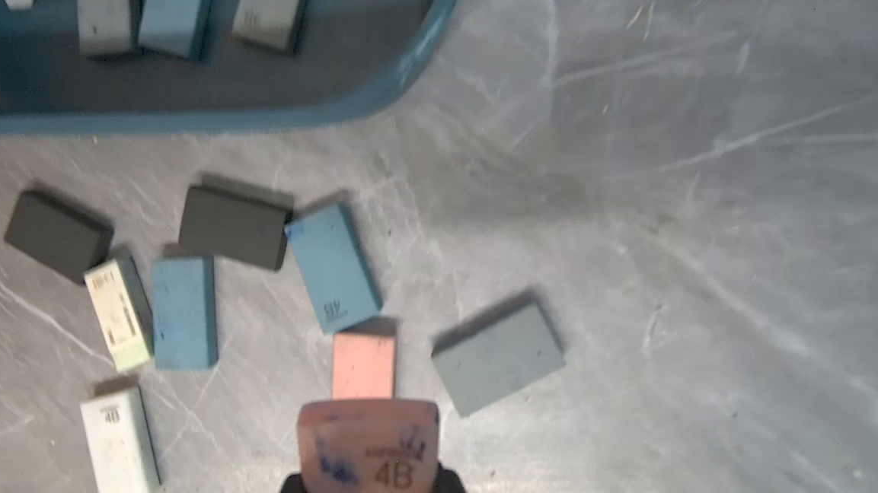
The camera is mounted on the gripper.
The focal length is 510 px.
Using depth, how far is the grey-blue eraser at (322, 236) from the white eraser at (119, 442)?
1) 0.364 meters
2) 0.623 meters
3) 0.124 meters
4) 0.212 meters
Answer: 3
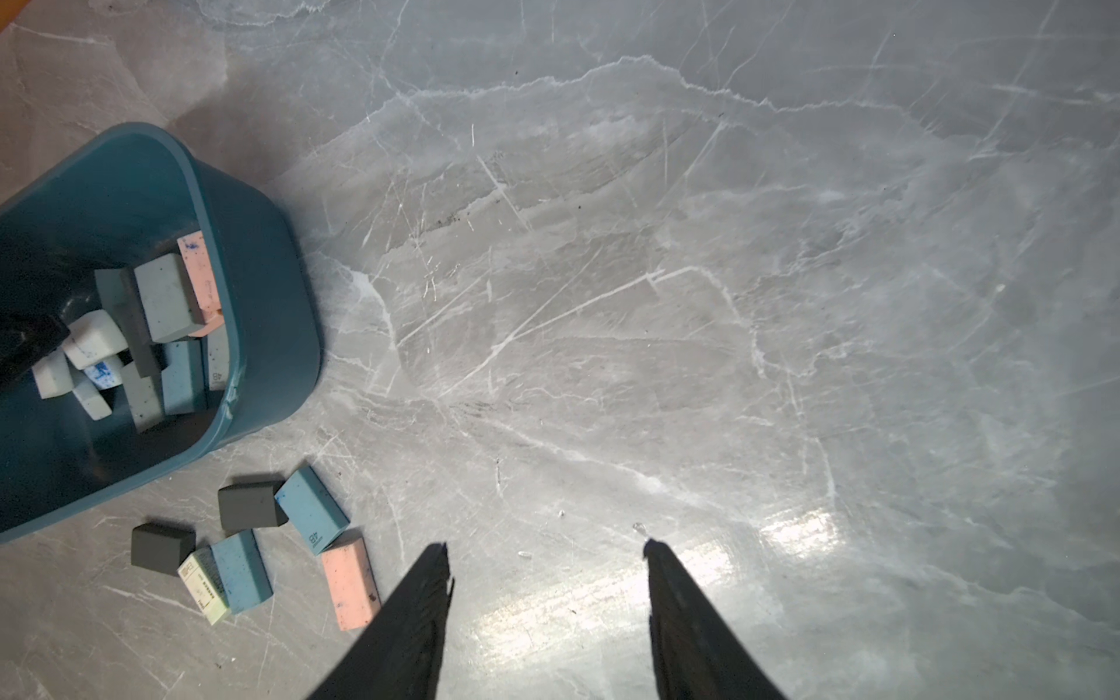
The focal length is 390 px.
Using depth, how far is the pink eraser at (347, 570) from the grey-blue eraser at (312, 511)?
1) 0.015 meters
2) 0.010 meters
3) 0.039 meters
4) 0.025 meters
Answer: 3
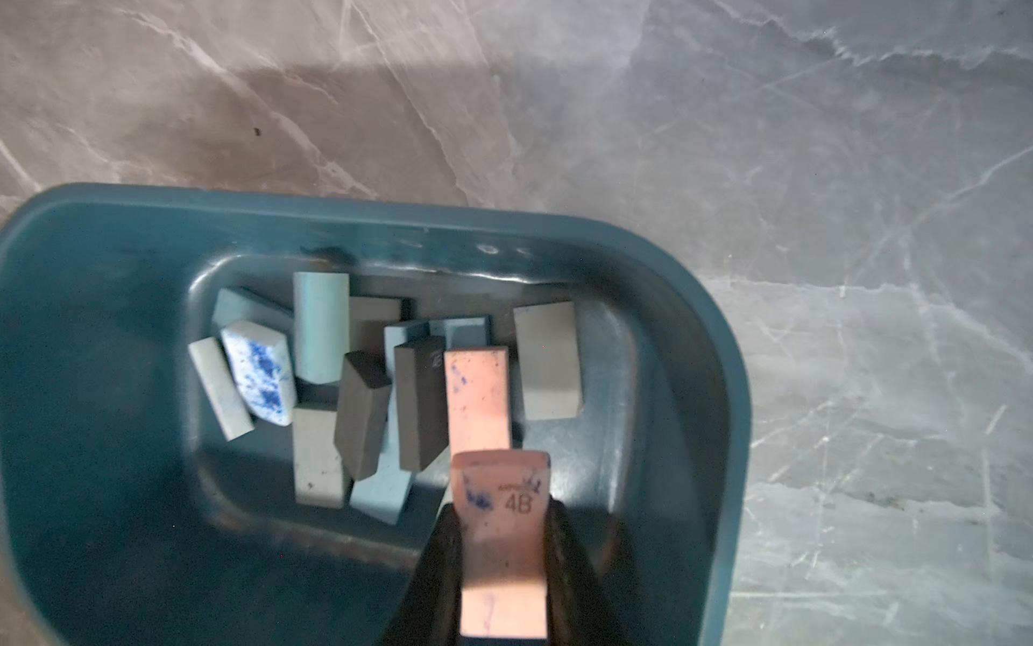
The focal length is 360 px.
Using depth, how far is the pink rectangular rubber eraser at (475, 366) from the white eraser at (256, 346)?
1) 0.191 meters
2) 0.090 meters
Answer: 2
